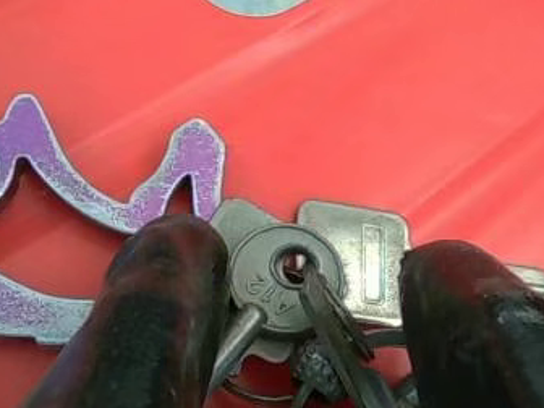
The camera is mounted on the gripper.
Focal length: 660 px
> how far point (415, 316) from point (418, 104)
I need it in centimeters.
roughly 6.8 centimeters
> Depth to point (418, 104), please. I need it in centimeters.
roughly 14.5 centimeters
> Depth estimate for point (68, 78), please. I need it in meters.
roughly 0.130 meters
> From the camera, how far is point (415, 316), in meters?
roughly 0.089 meters
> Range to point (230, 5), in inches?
roughly 6.0 inches
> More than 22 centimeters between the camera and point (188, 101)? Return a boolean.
false
